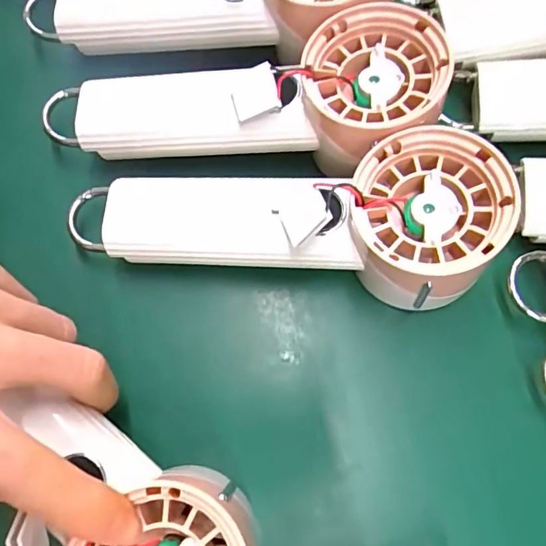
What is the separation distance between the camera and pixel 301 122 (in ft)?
0.759

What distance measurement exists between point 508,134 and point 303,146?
10.6 centimetres

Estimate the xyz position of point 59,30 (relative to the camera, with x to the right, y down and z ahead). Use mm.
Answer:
(-113, -129, 265)

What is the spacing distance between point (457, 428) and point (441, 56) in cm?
16.7

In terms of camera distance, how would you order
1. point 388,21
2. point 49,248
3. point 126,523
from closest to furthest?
point 126,523 → point 388,21 → point 49,248

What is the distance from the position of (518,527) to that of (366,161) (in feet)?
0.576

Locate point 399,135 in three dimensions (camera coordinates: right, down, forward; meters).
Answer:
(0.052, -0.056, 0.204)

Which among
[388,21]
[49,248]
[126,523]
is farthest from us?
[49,248]

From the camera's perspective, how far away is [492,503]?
22.7 cm

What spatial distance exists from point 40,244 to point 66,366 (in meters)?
0.096

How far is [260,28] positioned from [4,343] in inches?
7.45

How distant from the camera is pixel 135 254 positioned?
23.1 centimetres

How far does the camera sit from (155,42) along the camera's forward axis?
0.265 meters

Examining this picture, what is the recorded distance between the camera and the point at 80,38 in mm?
267

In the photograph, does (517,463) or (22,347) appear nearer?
(22,347)

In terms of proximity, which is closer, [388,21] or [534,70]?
[388,21]

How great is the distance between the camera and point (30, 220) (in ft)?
0.837

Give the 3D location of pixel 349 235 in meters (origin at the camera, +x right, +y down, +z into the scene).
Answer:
(0.032, -0.016, 0.209)

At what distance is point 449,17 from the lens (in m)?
0.273

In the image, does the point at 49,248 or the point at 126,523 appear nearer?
the point at 126,523

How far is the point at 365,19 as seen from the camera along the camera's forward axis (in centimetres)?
22.3

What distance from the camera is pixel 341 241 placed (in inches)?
8.30

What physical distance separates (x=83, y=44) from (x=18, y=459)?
217mm
